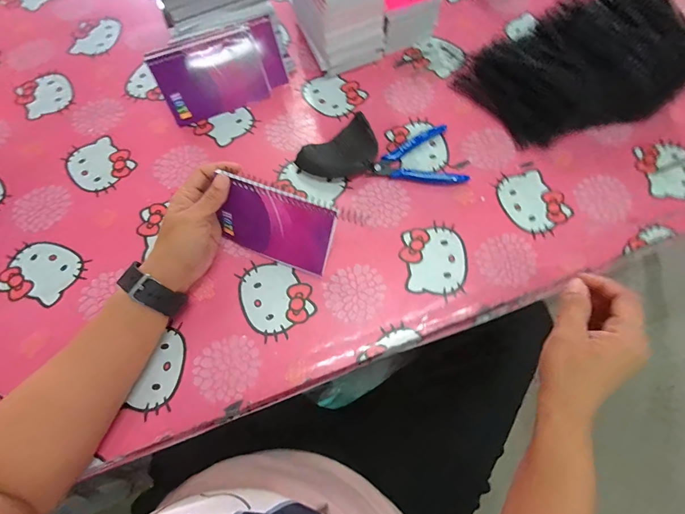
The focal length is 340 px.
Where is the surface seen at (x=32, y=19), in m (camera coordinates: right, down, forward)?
(-0.498, -0.381, 0.538)

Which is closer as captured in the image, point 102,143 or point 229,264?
point 229,264

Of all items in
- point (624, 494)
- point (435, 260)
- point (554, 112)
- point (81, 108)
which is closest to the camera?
point (435, 260)

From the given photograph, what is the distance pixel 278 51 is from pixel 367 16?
0.13 meters

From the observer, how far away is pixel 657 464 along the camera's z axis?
1063mm

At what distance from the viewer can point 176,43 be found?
0.41m

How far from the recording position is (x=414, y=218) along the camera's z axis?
396mm

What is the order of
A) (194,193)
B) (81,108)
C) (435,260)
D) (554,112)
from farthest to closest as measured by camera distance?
1. (81,108)
2. (554,112)
3. (435,260)
4. (194,193)

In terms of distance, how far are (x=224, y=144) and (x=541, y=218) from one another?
403mm

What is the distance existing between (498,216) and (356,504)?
34.0cm

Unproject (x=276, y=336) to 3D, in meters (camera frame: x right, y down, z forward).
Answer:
(-0.069, 0.083, 0.349)

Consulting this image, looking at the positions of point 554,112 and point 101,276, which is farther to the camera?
point 554,112

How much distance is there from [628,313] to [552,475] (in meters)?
0.14

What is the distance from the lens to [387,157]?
420 mm

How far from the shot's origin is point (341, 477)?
13.80 inches

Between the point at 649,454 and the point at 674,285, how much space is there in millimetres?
740

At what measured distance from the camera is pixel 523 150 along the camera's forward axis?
421mm

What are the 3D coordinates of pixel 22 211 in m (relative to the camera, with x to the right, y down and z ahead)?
(-0.387, -0.055, 0.405)

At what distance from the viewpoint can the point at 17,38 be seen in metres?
0.52

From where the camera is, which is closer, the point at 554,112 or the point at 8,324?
the point at 8,324

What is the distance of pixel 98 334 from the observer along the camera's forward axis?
301mm

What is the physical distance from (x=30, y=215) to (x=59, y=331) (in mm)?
153

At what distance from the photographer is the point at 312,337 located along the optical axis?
348 mm
